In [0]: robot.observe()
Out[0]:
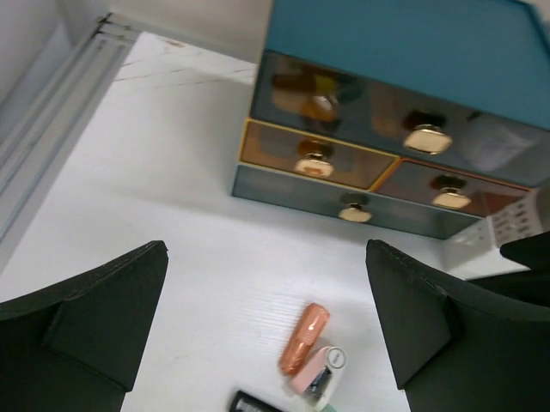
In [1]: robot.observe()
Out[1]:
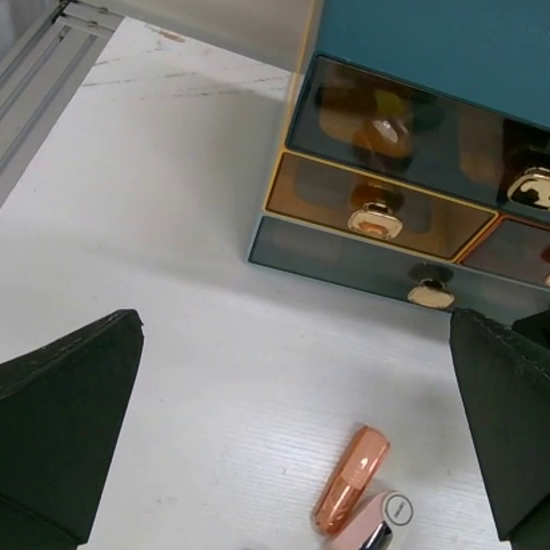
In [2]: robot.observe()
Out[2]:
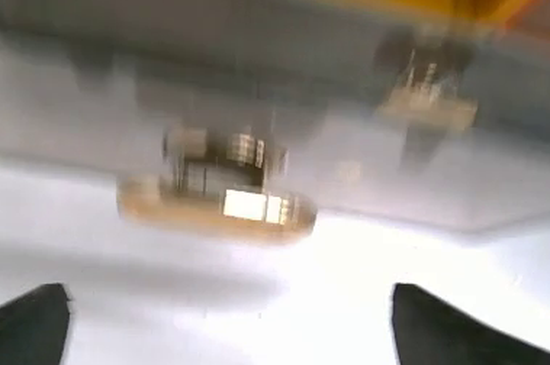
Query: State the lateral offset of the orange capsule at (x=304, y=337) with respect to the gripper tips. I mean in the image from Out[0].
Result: 0.037 m right
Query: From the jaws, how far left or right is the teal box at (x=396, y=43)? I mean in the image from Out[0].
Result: 0.114 m right
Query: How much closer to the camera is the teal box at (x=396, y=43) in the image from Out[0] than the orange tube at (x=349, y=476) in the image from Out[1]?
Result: 0.087 m
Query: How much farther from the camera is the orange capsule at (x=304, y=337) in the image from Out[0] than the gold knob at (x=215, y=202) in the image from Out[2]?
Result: 0.274 m
